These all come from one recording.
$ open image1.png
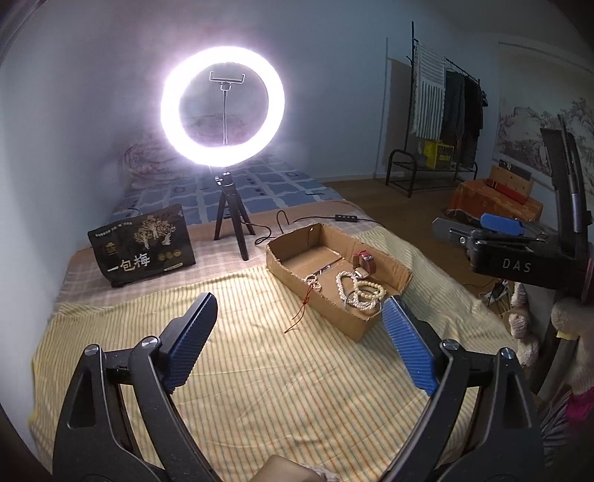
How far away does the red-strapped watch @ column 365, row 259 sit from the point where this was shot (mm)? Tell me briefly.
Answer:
Depth: 441 millimeters.
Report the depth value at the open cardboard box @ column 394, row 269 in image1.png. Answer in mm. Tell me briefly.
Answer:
Approximately 433 millimeters.
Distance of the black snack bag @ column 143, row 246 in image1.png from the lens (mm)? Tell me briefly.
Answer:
It's about 420 millimeters away.
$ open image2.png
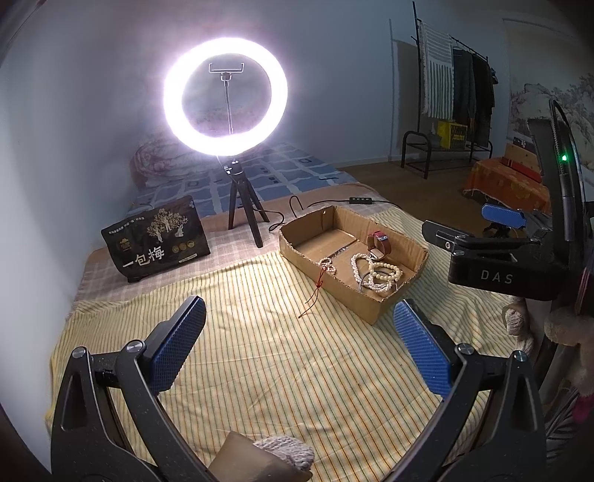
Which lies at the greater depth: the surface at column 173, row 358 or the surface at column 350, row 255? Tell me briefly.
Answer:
The more distant is the surface at column 350, row 255.
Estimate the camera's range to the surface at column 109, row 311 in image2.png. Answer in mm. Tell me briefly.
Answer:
I'd say 349 millimeters.
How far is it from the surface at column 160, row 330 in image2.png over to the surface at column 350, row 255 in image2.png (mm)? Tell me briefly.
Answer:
Roughly 433 millimeters.
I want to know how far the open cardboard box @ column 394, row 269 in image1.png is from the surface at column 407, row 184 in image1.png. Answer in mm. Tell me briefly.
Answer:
That's roughly 2057 millimeters.
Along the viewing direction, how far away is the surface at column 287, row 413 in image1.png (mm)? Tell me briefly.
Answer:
That's 235 millimeters.
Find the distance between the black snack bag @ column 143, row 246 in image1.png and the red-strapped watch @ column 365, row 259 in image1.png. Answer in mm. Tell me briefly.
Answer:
roughly 475 millimeters
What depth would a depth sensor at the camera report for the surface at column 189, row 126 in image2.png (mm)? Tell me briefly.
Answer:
I'd estimate 387 millimeters.
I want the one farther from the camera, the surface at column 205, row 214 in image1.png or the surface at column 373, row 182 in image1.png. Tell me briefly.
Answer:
The surface at column 373, row 182 in image1.png is more distant.
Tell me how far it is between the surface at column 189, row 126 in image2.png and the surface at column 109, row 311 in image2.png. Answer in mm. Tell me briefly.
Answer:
~429 millimeters
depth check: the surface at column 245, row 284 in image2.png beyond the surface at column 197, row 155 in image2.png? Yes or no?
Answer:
No.
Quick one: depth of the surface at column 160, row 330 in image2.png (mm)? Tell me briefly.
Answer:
It's roughly 73 millimeters from the lens.
